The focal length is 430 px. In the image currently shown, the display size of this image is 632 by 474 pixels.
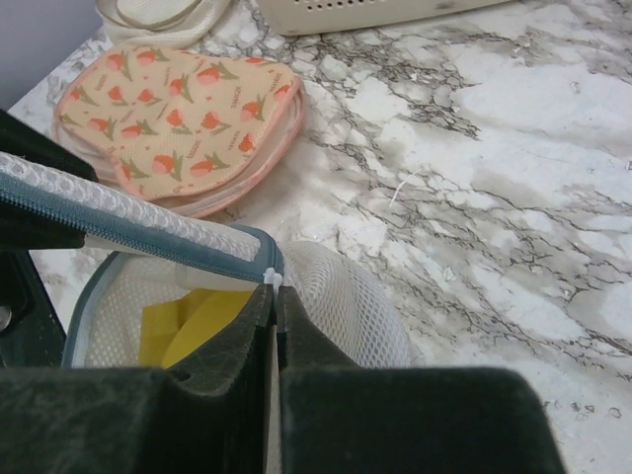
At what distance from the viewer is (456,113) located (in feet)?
1.191

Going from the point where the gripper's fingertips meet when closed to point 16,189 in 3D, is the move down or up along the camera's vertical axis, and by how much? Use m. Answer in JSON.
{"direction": "up", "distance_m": 0.033}

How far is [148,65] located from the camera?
1.605ft

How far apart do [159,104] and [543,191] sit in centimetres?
37.9

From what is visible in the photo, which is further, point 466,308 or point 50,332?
point 50,332

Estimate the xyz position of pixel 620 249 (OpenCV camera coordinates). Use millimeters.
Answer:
(196, 8, 282)

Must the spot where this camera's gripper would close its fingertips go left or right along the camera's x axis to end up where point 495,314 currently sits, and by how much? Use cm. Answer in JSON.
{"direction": "right", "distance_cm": 13.2}

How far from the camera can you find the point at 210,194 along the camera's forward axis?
36.3 centimetres

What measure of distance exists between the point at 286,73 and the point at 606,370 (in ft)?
1.073

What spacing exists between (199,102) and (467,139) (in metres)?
0.258

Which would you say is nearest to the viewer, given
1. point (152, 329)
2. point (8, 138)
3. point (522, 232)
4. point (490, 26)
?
point (8, 138)

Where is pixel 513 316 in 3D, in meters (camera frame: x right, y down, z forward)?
(0.128, 0.052, 0.284)

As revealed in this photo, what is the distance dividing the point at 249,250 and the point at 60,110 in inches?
16.90

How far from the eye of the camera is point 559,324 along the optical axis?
0.899 feet

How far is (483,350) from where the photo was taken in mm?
280

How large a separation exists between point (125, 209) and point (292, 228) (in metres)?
0.228

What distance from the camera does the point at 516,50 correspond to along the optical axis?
0.372 meters

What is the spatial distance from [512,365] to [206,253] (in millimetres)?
212

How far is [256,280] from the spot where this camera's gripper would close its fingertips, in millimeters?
26

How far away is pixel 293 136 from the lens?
36.5 cm

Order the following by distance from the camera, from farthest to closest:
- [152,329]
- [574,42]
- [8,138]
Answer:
1. [574,42]
2. [152,329]
3. [8,138]

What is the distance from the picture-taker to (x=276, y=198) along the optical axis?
1.251 ft

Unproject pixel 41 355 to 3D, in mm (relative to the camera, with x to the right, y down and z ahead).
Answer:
(-257, 111, 385)

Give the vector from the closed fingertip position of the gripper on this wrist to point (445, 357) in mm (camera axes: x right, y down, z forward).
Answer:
(99, 60, 136)

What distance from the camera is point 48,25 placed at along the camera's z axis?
596 mm

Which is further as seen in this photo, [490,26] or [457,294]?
[490,26]
